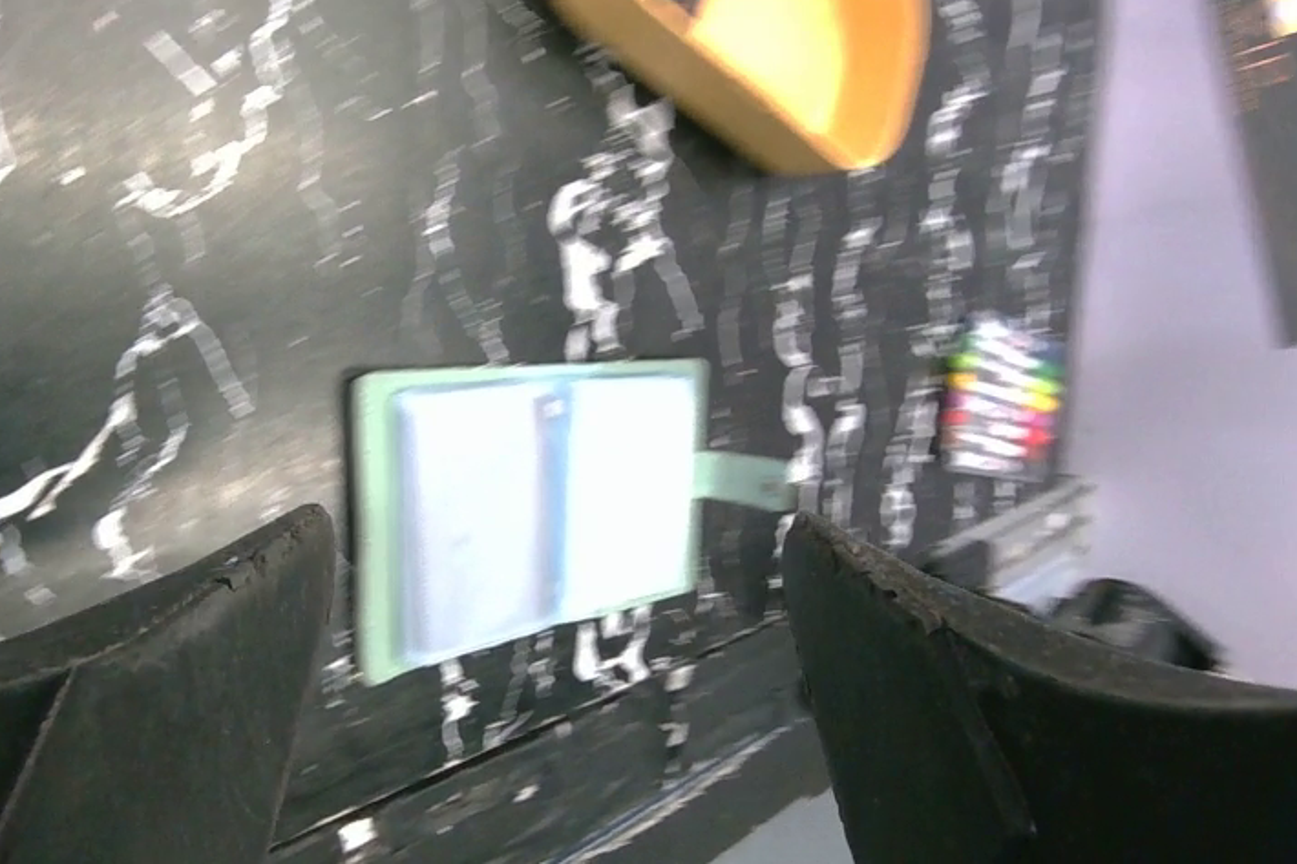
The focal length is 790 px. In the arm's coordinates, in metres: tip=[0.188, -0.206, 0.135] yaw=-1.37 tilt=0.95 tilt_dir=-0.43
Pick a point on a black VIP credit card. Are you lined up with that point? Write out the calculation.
Black VIP credit card: at (1290, 24)
Spot straight below the gripper: (302, 441)
Gap right in the image: about 0.162 m
Gap up in the image: about 0.107 m
Image right, in the arm's axes = (cos(yaw), sin(yaw)) = (cos(-1.37), sin(-1.37)) = (0.199, -0.980)
Image up, in the arm's axes = (-sin(yaw), cos(yaw)) = (0.980, 0.199)
Move = gap right * image right + gap up * image up = 0.162 * (0.199, -0.980) + 0.107 * (0.980, 0.199) = (0.137, -0.137) m
New position = tip + move = (0.188, -0.206) + (0.137, -0.137) = (0.325, -0.343) m
Length of the move = sqrt(0.137^2 + (-0.137)^2) = 0.194 m
Lined up (within 0.02 m)? 0.194 >= 0.02, so no
